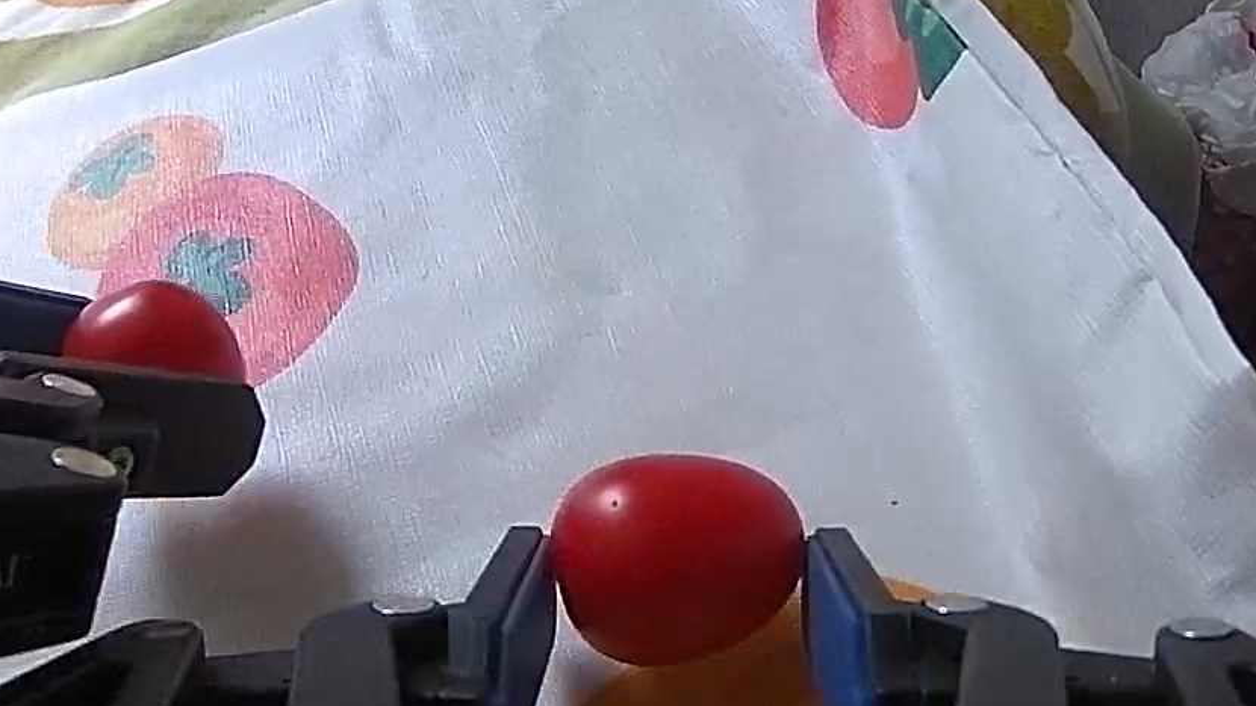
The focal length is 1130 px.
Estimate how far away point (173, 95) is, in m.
0.259
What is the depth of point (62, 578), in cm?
9.5
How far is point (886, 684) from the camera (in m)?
0.095
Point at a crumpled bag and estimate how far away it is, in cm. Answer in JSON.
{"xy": [1253, 102], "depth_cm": 61.3}
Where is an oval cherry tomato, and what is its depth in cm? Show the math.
Pixel: (678, 578)
Endpoints: (677, 454), (677, 664)
Apparent span = 664 - 454 = 210 px
Physical span ≈ 2.6 cm
Depth = focal length · physical span / apparent span = 1130 · 2.6 / 210 = 14.0 cm
